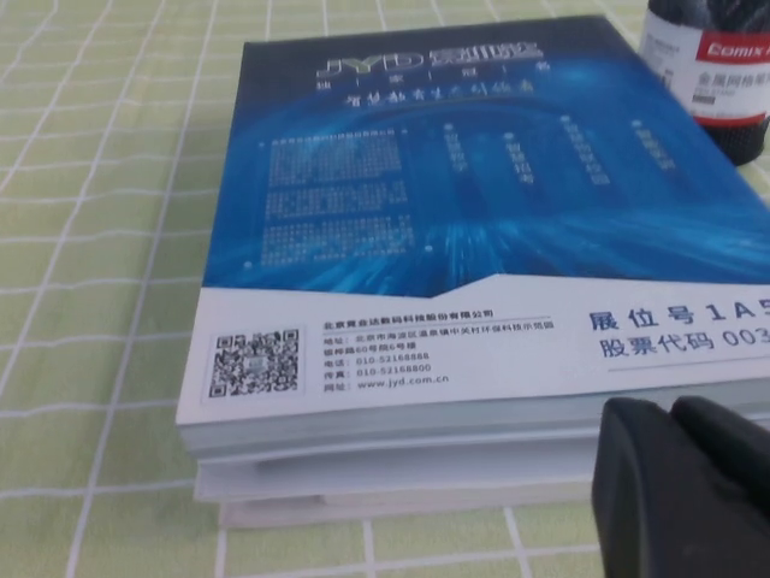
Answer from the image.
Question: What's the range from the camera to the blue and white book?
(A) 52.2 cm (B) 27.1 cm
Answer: (B)

